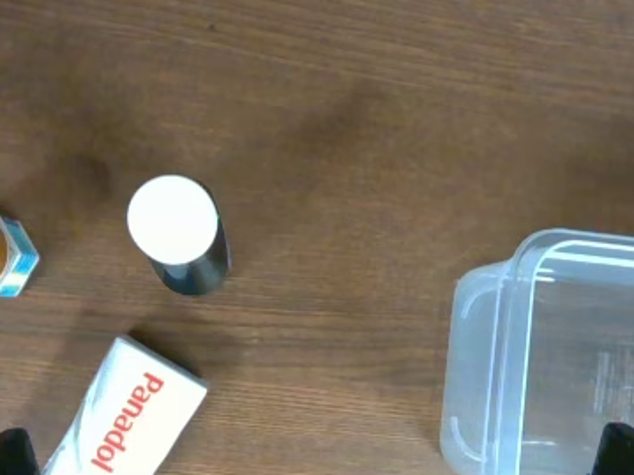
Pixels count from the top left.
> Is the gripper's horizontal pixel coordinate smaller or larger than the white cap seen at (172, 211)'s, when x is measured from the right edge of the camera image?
Smaller.
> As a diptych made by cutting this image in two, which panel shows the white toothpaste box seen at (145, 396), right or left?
Left.
